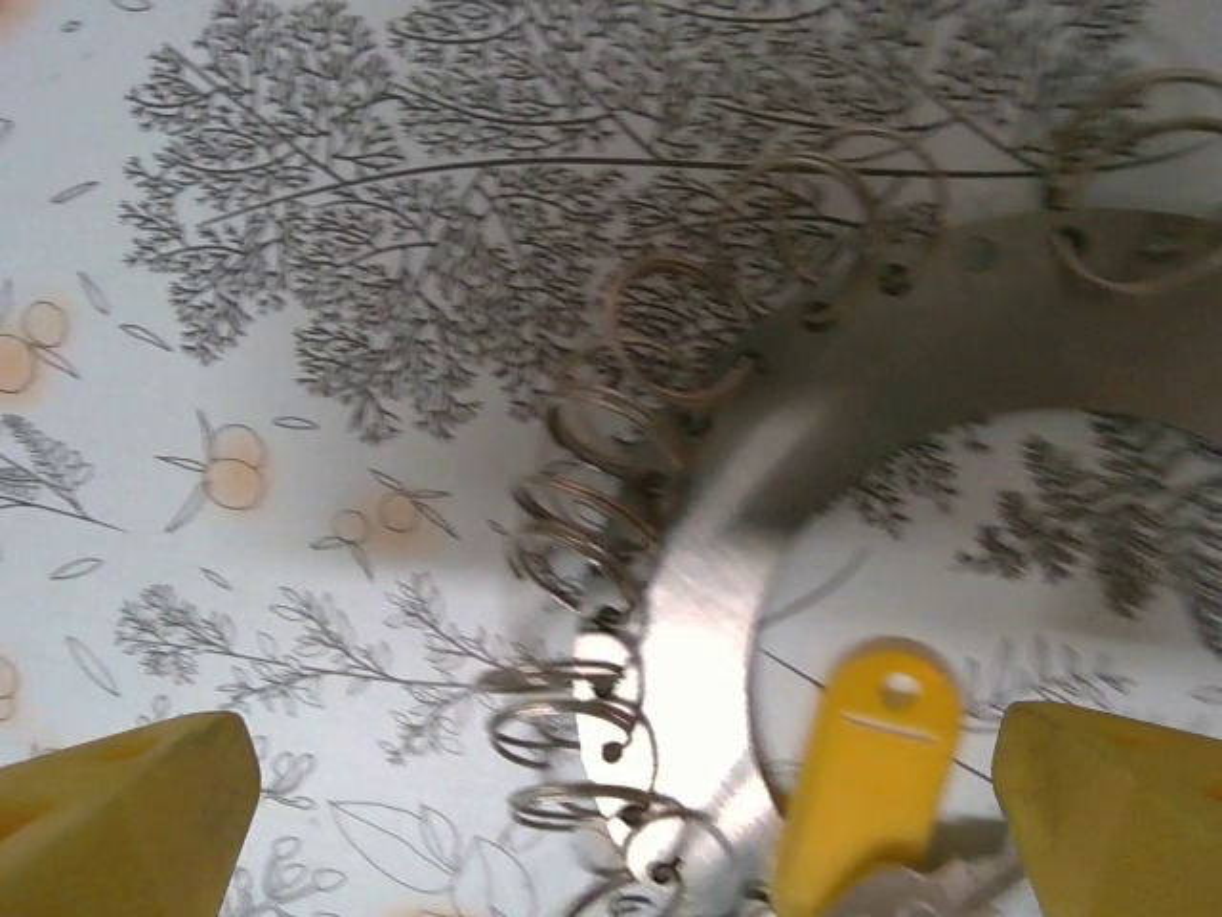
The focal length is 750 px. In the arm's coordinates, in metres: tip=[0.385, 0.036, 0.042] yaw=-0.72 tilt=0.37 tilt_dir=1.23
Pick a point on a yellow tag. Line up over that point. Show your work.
Yellow tag: at (869, 765)
Where the gripper would land: (647, 662)
Gap right in the image ≈ 0.034 m
Gap up in the image ≈ -0.015 m
Image right, in the arm's axes = (cos(yaw), sin(yaw)) = (cos(-0.72), sin(-0.72)) = (0.752, -0.659)
Image up, in the arm's axes = (-sin(yaw), cos(yaw)) = (0.659, 0.752)
Move = gap right * image right + gap up * image up = 0.034 * (0.752, -0.659) + (-0.015) * (0.659, 0.752) = (0.016, -0.034) m
New position = tip + move = (0.385, 0.036) + (0.016, -0.034) = (0.401, 0.002) m
Distance to move = sqrt(0.016^2 + (-0.034)^2) = 0.038 m
Lined up to begin with (within 0.02 m)? 0.038 >= 0.02, so no
